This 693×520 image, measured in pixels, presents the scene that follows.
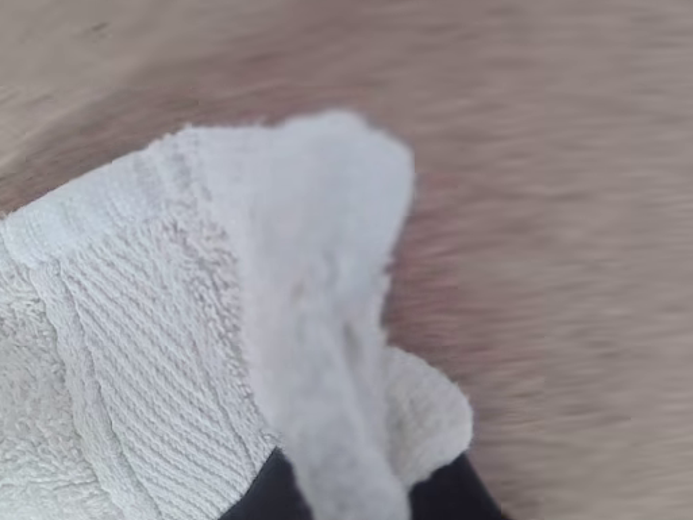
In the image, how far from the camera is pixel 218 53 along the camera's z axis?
0.314ft

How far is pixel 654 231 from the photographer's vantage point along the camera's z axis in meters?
0.095

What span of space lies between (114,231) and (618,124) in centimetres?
6.7

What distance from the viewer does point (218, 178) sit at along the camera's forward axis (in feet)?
0.289

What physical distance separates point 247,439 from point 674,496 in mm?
71

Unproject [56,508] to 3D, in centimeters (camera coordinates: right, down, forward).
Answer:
(-4.8, 4.0, 10.6)

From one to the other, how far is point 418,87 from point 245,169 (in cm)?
2.5

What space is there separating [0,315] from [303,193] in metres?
0.050

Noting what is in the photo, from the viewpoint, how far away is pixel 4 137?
0.341 feet

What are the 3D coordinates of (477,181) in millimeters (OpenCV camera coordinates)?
(17, -10, 97)

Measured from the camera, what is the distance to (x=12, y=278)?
9.6 cm

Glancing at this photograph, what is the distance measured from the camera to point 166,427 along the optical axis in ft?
0.319

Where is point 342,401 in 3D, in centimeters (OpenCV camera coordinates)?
(-0.1, 1.7, 8.8)

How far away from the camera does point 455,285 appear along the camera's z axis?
102 mm

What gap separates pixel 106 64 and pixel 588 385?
85 mm

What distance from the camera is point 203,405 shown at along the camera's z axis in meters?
0.095

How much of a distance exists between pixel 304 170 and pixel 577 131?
36 mm

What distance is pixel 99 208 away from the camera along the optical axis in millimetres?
92
